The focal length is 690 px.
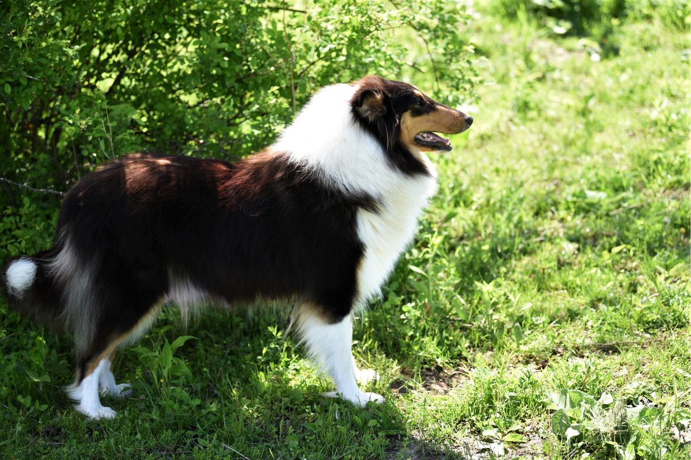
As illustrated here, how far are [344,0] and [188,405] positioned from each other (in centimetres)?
238

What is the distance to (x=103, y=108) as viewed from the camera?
3.97m

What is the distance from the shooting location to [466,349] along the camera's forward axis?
3938 millimetres

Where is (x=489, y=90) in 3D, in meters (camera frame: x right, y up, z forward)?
(1.46, 1.42, 6.96)

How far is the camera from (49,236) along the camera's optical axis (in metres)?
4.18

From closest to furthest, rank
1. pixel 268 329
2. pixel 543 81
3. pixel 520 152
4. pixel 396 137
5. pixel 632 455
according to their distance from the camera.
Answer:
pixel 632 455 → pixel 396 137 → pixel 268 329 → pixel 520 152 → pixel 543 81

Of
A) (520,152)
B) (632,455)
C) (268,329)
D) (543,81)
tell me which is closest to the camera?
(632,455)

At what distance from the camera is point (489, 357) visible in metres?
3.85

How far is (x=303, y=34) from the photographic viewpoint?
4.46 meters

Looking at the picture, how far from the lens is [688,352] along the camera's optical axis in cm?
359

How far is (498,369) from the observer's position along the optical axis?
3.68 meters

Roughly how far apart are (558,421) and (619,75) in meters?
4.72

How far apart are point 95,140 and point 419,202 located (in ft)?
6.26

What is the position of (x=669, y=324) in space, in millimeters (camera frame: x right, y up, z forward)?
(1837, -535, 3883)

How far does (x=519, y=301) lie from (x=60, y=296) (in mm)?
2600

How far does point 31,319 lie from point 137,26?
1.84 metres

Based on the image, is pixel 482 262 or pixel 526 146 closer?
pixel 482 262

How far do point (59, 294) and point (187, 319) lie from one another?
0.67m

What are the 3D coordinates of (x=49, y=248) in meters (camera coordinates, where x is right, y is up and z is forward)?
(-1.56, -0.10, 3.62)

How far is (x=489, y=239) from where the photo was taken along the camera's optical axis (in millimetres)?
4801

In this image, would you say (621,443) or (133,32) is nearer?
(621,443)

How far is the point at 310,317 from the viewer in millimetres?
3521

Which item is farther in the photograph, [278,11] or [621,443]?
[278,11]
